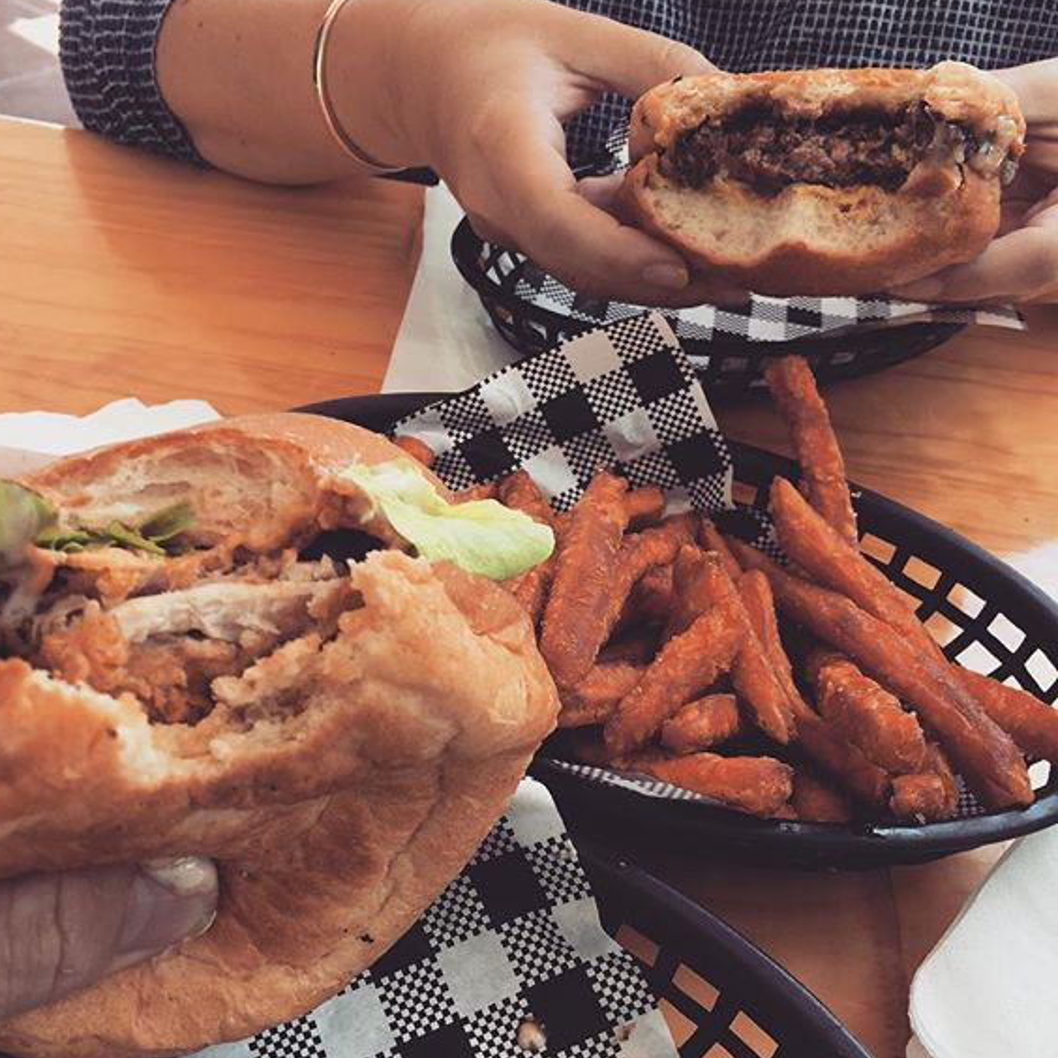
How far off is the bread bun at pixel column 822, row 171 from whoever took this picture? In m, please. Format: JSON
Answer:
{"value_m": 0.510}
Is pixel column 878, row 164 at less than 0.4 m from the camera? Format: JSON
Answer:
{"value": false}
